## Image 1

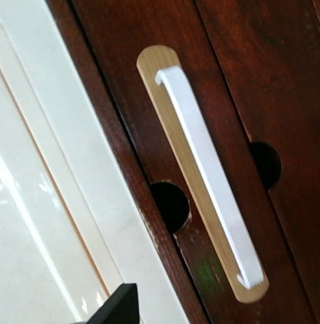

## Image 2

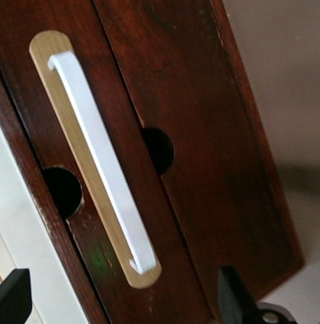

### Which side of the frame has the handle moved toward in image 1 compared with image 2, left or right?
right

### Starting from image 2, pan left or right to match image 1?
left

